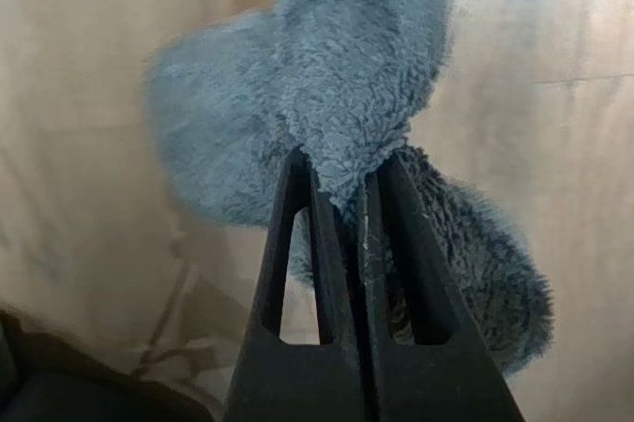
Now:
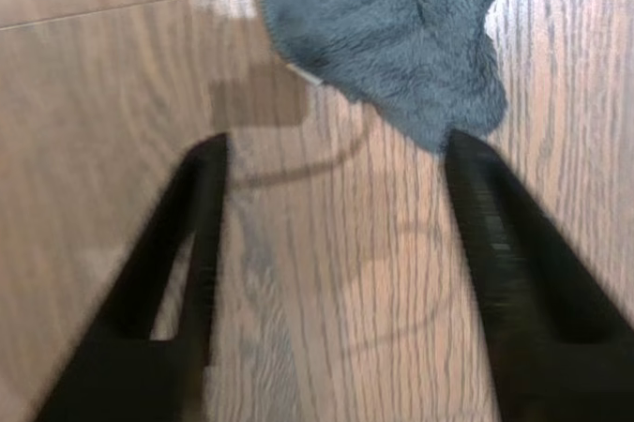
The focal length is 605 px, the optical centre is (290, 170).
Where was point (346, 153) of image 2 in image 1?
out of view
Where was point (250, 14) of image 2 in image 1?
out of view
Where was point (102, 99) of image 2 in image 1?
out of view
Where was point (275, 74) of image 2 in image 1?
out of view
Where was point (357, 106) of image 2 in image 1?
out of view
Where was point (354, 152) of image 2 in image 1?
out of view
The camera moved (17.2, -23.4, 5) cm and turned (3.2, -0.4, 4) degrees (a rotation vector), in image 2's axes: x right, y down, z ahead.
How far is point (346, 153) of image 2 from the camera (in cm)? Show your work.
Same point in image 1: out of view, so can't triangulate
Estimated depth ≈ 34.6 cm
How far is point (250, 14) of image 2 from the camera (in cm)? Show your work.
Same point in image 1: out of view, so can't triangulate
Estimated depth ≈ 32.0 cm
